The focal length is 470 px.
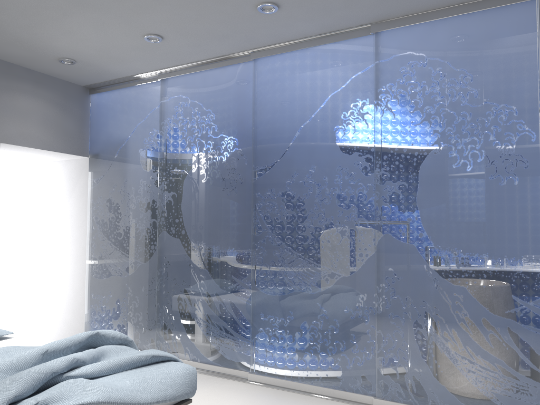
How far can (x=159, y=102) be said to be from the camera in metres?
4.53

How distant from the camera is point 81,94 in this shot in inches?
195

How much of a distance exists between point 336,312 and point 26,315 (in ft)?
12.8

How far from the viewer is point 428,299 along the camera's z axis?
123 inches

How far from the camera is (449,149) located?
3.10 metres

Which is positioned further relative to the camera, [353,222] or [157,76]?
[157,76]

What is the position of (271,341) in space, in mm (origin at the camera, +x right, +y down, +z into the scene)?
(15, 1107, 3726)

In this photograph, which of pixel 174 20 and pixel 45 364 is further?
pixel 174 20

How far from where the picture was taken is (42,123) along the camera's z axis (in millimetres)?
4542

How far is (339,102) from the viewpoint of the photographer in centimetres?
354

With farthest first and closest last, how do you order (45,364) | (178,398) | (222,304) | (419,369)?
1. (222,304)
2. (419,369)
3. (178,398)
4. (45,364)

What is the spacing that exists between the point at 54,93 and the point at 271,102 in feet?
7.66

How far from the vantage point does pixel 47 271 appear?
5.29 metres

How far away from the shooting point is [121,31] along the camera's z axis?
3575 mm

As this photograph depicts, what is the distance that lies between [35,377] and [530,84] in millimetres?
3176

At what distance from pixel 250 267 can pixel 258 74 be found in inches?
63.4

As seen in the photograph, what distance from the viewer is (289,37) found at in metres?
3.67

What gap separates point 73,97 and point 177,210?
175 centimetres

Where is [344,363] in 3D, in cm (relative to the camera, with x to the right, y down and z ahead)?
(54, 117, 342)

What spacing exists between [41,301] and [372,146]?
415cm

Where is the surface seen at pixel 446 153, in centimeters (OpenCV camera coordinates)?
(117, -33, 311)

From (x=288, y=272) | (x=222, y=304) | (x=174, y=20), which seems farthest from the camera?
(x=222, y=304)

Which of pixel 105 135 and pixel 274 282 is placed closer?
pixel 274 282
